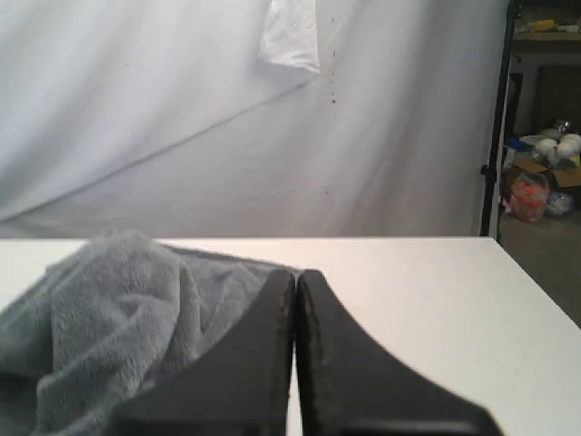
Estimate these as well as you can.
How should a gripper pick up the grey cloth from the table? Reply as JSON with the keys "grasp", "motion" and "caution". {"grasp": "pinch a raised fold of the fabric", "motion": "lift slowly straight up so the cloth hangs free", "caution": "avoid pressing the fingertips hard into the table"}
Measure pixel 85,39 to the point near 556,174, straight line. 288.7 cm
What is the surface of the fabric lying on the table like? It looks soft and matte, with many uneven folds and wrinkles.
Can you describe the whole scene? A crumpled grey cloth lies on the left side of a white table, and the rest of the tabletop is mostly clear. A pale sheet hangs behind the table, with shelves of assorted items to the right. The dark gripper reaches in from the bottom of the view.
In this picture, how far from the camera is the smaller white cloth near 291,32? 107.7 cm
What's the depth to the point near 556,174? 292.6 cm
